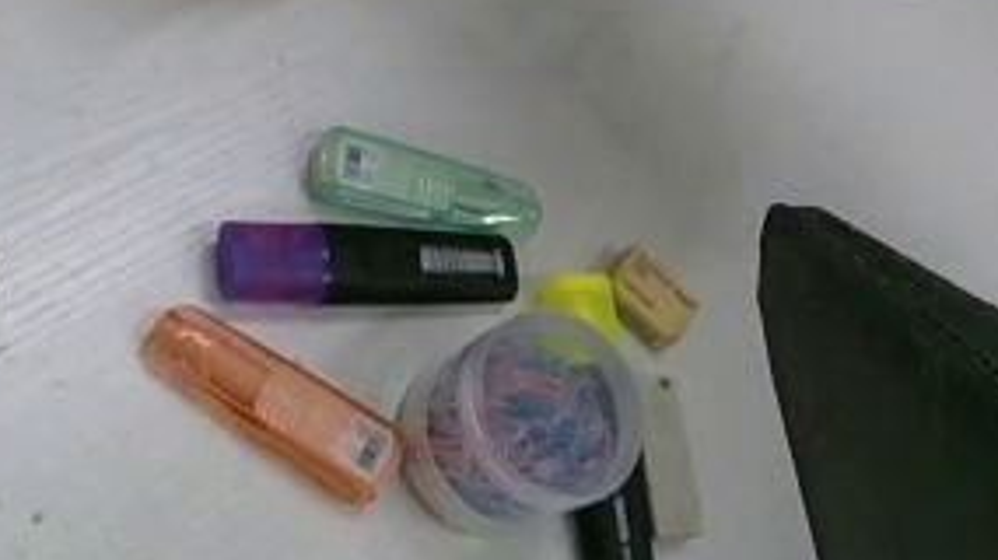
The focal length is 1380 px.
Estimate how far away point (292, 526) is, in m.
0.408
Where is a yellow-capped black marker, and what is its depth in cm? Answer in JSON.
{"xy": [607, 530], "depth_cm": 44.0}
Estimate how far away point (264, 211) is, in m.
0.451
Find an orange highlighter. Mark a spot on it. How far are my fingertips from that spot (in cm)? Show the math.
Where the fingertips would meet: pixel (361, 235), depth ≈ 14.9 cm
Orange highlighter: pixel (271, 400), depth ≈ 41.0 cm
Forward = object depth - fingertip depth = 41.0 - 14.9 = 26.1 cm
Right of the fingertips ≈ -3.7 cm
Down from the fingertips ≈ 7.8 cm
Total distance = √(forward² + right² + down²) = √(26.1² + (-3.7)² + 7.8²) = 27.5 cm
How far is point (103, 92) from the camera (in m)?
0.445
